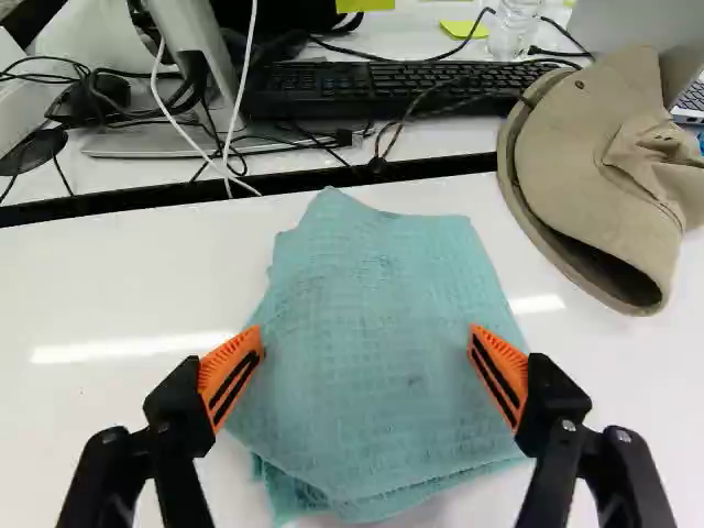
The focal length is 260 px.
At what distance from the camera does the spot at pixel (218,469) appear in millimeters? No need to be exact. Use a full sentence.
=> The spot at pixel (218,469) appears at a camera distance of 155 mm.
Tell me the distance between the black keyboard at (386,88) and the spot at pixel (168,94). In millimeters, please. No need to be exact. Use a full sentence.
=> Measured point to point, the black keyboard at (386,88) and the spot at pixel (168,94) are 283 mm apart.
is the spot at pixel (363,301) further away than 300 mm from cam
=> no
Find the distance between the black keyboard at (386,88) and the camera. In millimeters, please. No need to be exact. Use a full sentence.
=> The distance from the camera to the black keyboard at (386,88) is 310 mm.
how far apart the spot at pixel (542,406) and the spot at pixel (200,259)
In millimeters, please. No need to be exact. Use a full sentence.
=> The segment joining the spot at pixel (542,406) and the spot at pixel (200,259) has a length of 260 mm.
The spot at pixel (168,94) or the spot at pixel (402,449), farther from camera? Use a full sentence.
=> From the camera's viewpoint, the farther of the spot at pixel (168,94) and the spot at pixel (402,449) is the spot at pixel (168,94).
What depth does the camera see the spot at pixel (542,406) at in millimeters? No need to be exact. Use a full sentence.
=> Looking through the camera, the spot at pixel (542,406) is about 108 mm away.
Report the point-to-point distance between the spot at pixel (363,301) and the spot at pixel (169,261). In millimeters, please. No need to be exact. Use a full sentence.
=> The distance from the spot at pixel (363,301) to the spot at pixel (169,261) is 183 mm.
